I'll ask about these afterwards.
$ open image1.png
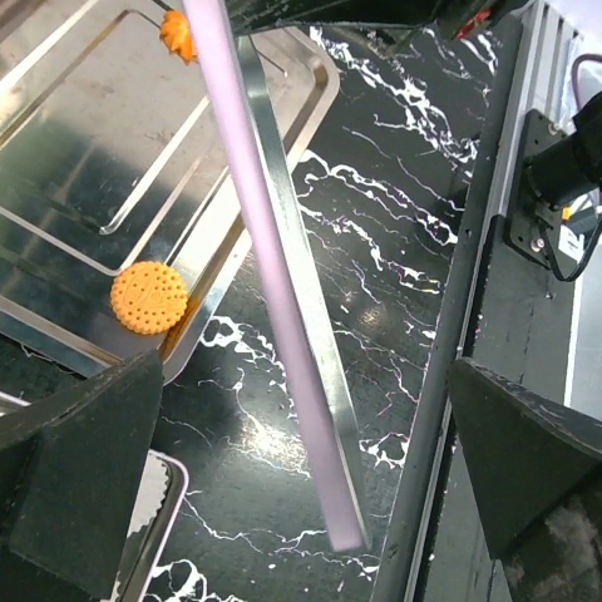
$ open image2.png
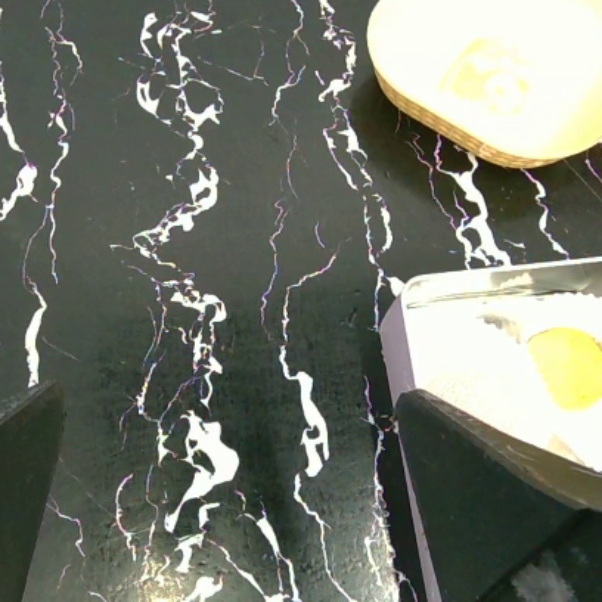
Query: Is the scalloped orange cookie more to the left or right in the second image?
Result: right
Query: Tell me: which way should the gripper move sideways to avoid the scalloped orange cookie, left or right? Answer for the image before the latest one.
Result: right
